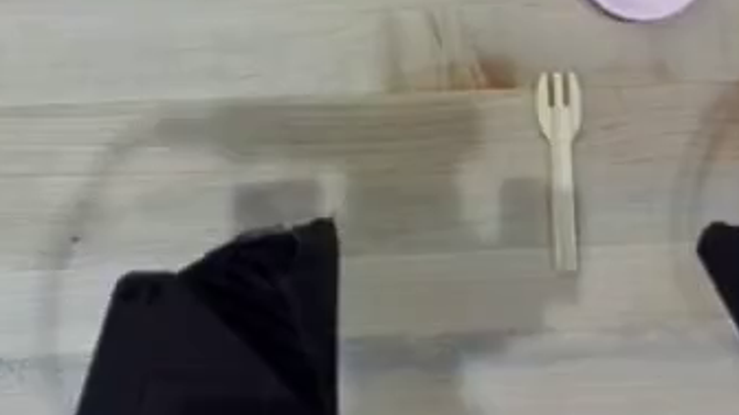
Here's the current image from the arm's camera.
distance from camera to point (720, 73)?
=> 465 mm from the camera.
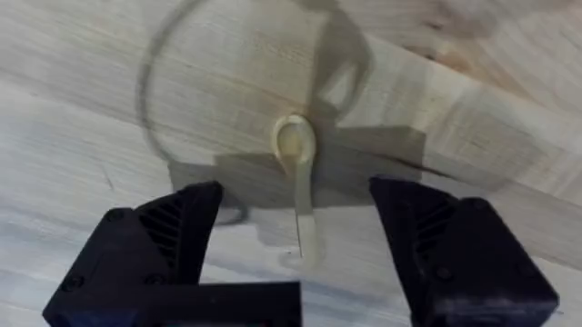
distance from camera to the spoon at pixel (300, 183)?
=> 203 mm from the camera.
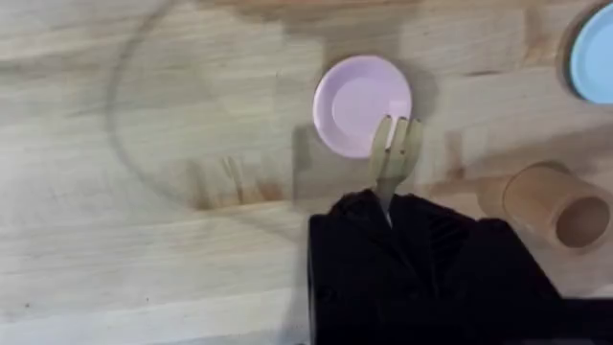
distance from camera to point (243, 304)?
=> 342 mm from the camera.
